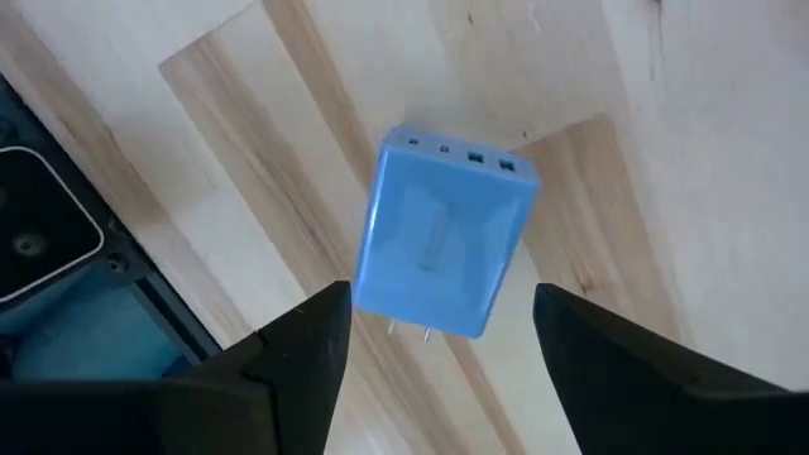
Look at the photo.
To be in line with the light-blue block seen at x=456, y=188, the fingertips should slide 0.3 centimetres right.
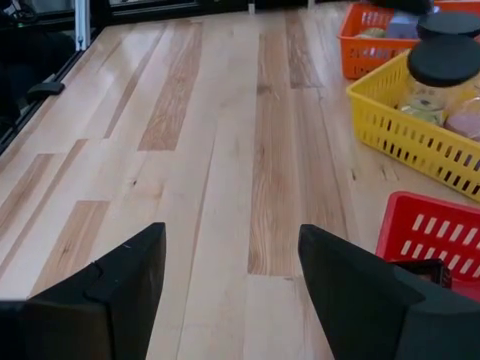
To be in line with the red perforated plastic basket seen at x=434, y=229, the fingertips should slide 14.0 centimetres right.
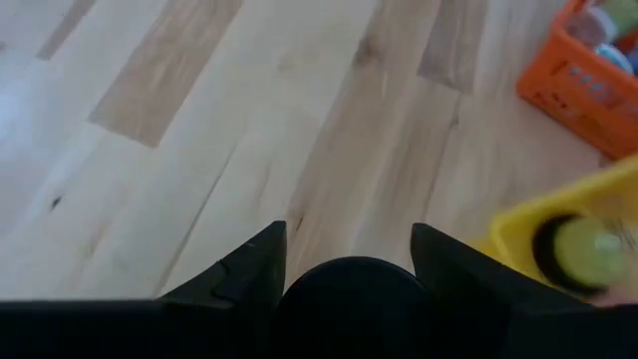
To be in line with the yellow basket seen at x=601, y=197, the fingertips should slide 14.7 centimetres right.
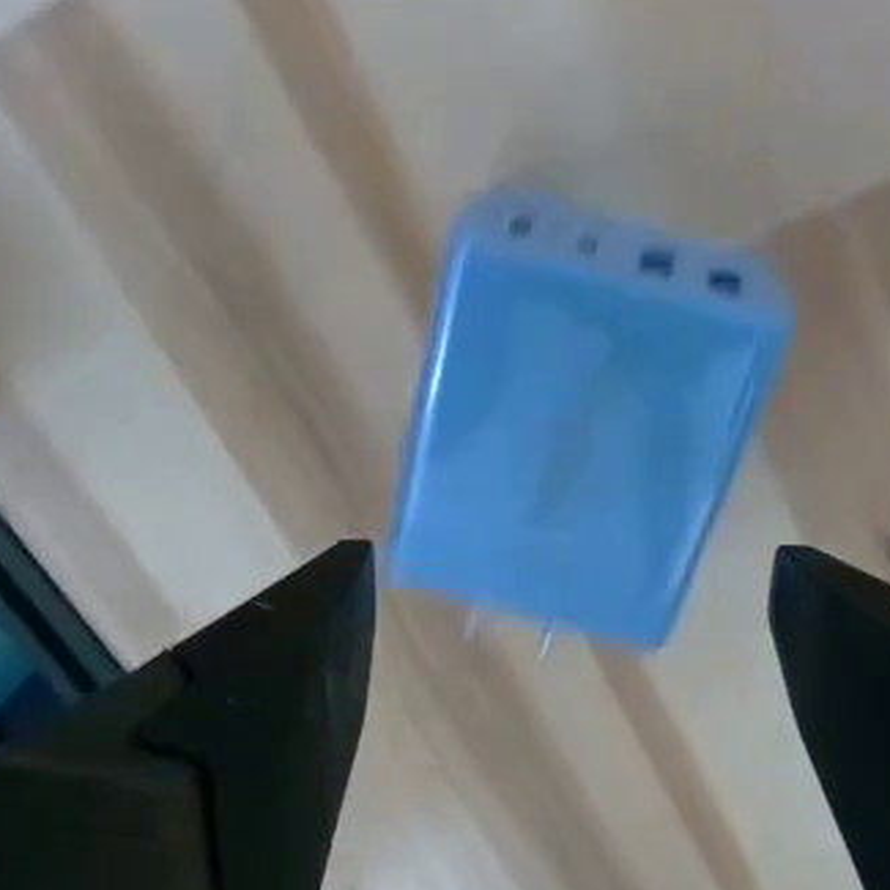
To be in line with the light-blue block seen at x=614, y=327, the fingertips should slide 0.4 centimetres right.
